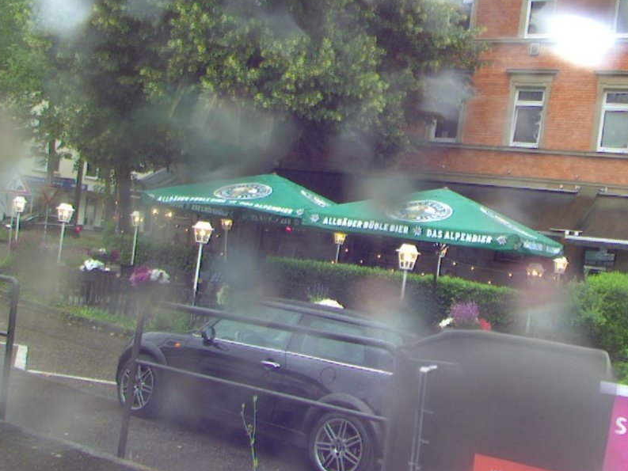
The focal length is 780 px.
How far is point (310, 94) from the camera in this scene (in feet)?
63.1

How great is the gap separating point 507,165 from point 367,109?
8.16 metres

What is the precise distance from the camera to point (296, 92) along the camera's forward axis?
62.1ft

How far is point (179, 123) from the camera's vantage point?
62.4ft

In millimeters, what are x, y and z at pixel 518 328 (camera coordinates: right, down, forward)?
(4760, 2079, 18068)

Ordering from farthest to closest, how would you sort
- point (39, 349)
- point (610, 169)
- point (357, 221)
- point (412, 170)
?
point (412, 170)
point (610, 169)
point (357, 221)
point (39, 349)

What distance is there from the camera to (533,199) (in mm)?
24628

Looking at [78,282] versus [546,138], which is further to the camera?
[546,138]

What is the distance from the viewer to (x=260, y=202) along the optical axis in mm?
15628

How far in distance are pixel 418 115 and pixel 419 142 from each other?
1.27 metres

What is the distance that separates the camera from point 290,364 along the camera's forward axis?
695 centimetres

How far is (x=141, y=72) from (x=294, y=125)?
4251mm

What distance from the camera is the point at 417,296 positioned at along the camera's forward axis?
1936 cm

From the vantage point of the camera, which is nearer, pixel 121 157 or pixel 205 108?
pixel 205 108

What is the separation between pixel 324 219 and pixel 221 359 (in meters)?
7.15

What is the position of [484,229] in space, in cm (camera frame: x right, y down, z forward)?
(287, -10, 1318)

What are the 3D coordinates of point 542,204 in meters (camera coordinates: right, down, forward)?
(7.08, -0.90, 24.16)

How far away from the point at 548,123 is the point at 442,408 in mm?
19761

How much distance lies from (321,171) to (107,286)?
13340mm

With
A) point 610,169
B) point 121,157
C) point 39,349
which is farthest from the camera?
point 610,169

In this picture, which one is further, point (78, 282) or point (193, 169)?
point (193, 169)

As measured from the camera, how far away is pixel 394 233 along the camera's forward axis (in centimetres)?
1370

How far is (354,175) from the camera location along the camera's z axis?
28337 mm
